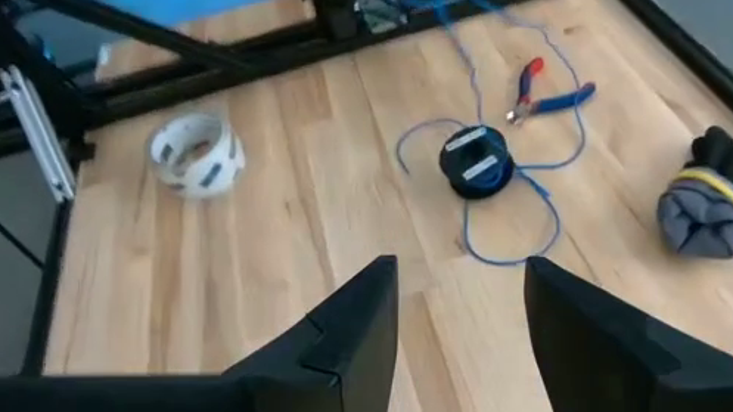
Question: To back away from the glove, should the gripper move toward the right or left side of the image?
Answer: Left.

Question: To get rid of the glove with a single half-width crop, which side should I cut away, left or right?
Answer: Right.

